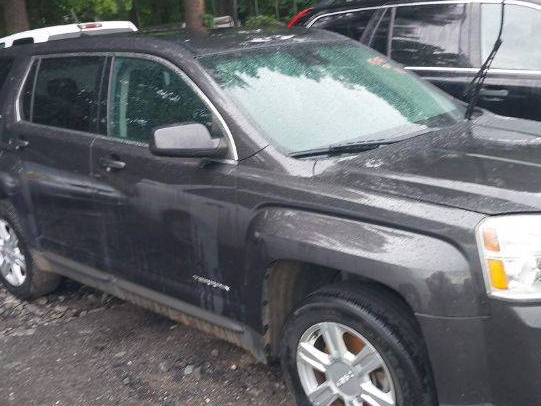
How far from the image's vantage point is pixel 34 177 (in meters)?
5.13

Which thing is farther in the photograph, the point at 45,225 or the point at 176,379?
the point at 45,225

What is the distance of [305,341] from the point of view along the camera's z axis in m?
3.56

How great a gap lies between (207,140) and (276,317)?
913 mm

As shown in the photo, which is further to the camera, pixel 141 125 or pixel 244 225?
pixel 141 125

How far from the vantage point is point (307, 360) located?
356 centimetres

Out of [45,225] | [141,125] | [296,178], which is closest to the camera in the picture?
[296,178]

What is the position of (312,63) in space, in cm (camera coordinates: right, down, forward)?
(23, -77, 439)

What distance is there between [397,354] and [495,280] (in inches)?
20.4

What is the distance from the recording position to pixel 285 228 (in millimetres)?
3502

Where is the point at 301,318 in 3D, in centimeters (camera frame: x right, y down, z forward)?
(14, 52, 353)

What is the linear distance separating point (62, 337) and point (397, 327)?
2722 mm

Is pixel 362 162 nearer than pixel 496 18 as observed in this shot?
Yes

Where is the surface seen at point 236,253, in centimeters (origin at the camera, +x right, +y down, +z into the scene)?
(-16, 24, 378)

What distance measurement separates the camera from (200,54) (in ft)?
13.7

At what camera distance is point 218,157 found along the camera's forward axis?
3.82 meters

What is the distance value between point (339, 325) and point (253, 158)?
90cm

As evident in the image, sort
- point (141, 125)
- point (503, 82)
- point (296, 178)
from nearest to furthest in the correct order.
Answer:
point (296, 178)
point (141, 125)
point (503, 82)

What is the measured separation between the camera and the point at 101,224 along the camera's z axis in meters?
4.64

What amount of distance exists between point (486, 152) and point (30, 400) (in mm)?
2756

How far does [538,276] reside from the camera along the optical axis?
9.63 ft

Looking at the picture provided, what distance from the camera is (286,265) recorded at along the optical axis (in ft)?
12.1

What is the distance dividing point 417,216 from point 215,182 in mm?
1137
